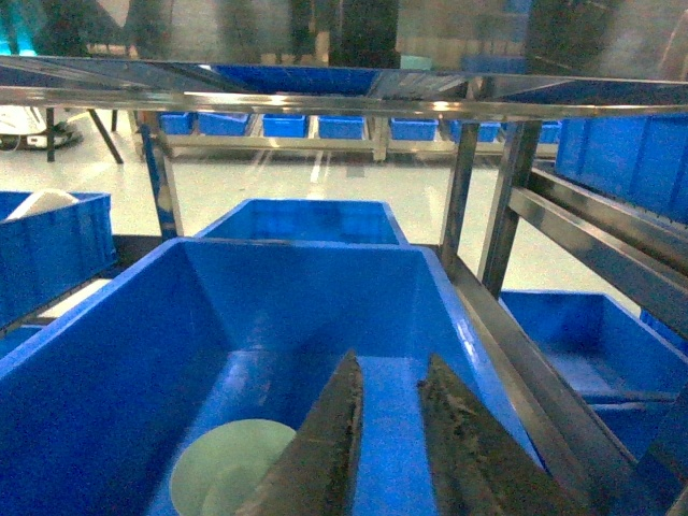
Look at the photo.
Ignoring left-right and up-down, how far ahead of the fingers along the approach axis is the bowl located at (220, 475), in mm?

179 millimetres

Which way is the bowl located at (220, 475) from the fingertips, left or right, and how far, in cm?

left 14 centimetres

